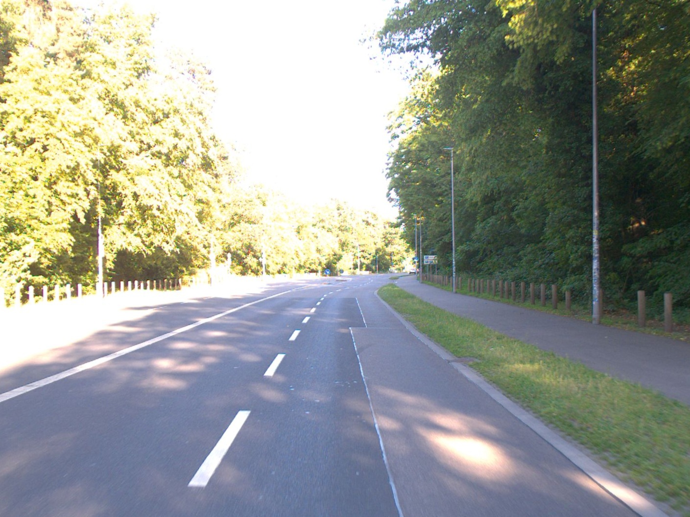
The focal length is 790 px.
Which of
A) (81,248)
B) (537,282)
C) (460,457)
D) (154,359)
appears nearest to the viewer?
(460,457)

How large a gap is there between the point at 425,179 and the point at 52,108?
3616 cm

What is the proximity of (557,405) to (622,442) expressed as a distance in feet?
6.03

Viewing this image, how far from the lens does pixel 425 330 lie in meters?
20.6

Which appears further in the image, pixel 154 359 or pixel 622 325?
pixel 622 325

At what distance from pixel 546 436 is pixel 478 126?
18.5 meters

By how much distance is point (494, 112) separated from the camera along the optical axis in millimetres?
24421

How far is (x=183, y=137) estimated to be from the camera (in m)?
50.4

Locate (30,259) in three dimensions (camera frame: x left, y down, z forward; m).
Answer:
(15.00, 0.06, 37.73)

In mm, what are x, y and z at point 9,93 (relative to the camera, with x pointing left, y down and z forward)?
(15870, -7416, 37384)

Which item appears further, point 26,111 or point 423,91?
point 26,111

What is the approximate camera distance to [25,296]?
39975mm

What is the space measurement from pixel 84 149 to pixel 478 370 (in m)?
32.1

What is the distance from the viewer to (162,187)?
48.8 metres

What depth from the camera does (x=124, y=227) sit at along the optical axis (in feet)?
167

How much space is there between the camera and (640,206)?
103 ft

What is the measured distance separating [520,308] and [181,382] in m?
21.2

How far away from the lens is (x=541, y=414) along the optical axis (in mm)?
8830

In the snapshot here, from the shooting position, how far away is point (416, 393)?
10.2 meters

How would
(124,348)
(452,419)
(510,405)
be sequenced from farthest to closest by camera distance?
(124,348), (510,405), (452,419)

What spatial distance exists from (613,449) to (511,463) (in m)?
1.09

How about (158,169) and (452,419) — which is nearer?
(452,419)

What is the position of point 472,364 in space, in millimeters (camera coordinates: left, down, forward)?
(-2160, 1710, 13341)
